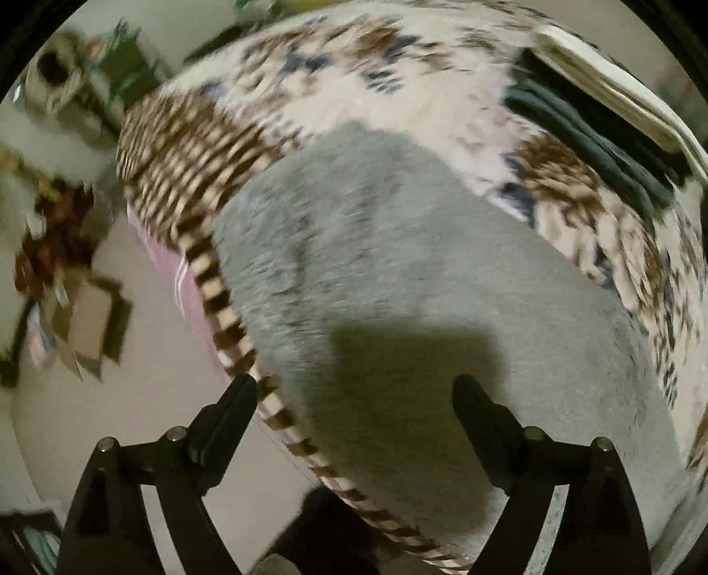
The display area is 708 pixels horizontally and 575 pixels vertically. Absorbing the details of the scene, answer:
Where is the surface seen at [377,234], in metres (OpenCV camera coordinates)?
(0.016, -0.037, 0.191)

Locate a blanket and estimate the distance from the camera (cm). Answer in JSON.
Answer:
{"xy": [396, 72], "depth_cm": 31.8}

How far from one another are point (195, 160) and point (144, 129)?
0.220m

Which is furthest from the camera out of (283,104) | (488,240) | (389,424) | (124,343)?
(124,343)

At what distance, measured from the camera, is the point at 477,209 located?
21.5 cm

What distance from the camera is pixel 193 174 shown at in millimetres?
262

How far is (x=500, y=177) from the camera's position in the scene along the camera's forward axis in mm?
252

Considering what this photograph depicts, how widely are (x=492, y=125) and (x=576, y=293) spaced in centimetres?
23.1

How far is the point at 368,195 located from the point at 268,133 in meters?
0.179

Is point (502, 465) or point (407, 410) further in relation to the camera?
point (407, 410)

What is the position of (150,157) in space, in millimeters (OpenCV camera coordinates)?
(-293, -192, 288)

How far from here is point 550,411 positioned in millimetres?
161

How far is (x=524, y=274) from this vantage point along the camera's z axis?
0.199m

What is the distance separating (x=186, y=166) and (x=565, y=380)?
45.0cm

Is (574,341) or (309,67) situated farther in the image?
(309,67)

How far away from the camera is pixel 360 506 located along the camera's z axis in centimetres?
16.1

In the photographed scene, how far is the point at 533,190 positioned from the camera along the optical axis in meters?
0.252

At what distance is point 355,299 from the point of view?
17.8 cm
